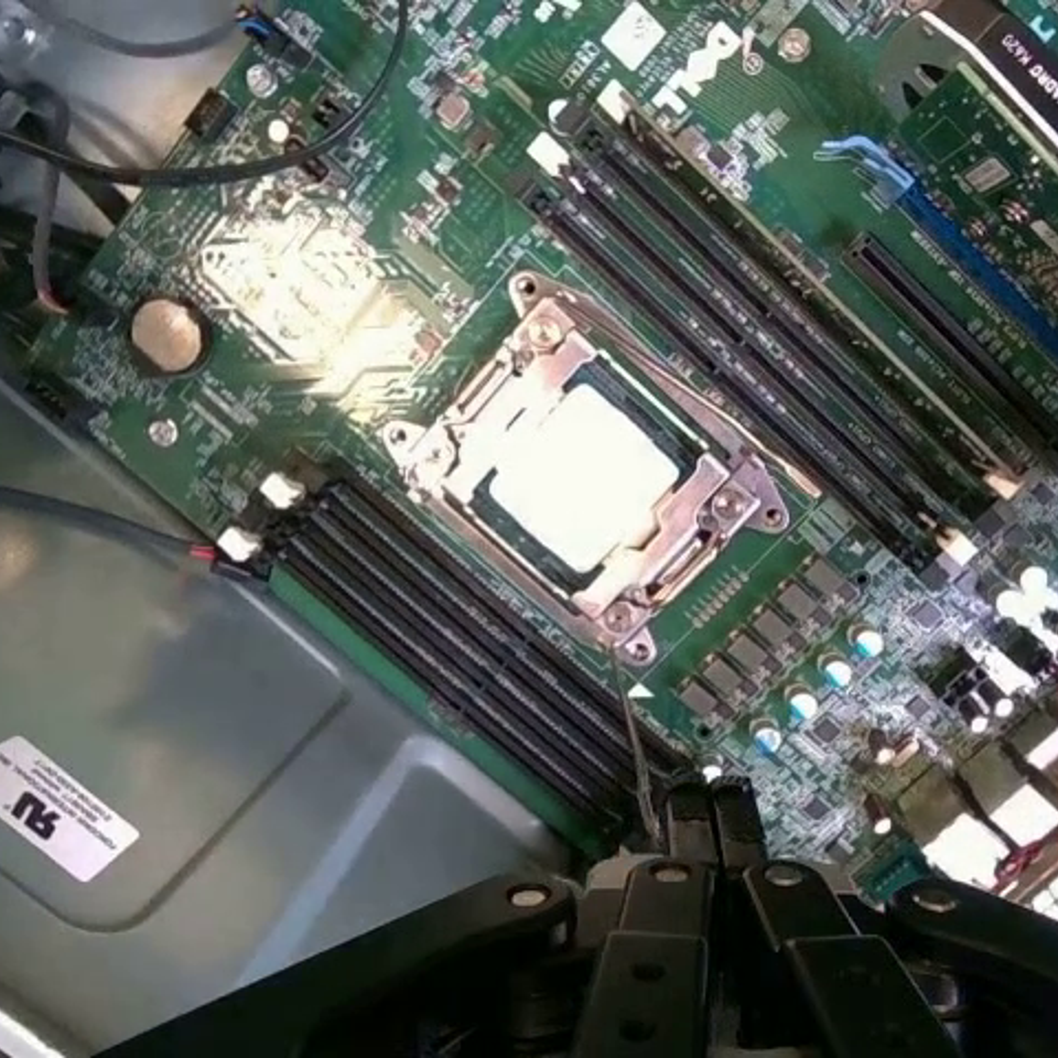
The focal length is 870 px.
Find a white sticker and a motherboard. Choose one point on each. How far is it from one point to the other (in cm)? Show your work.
White sticker: pixel (12, 776), depth: about 15.7 cm
Motherboard: pixel (757, 380), depth: about 24.1 cm
Offset across the image: about 17.2 cm
Depth offset = 24.1 - 15.7 = 8.4 cm
Distance = sqrt(offset across the image^2 + depth offset^2) = sqrt(17.2^2 + 8.4^2) = 19.1 cm
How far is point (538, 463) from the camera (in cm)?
24.2
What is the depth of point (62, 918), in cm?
14.5
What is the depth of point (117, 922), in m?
0.15
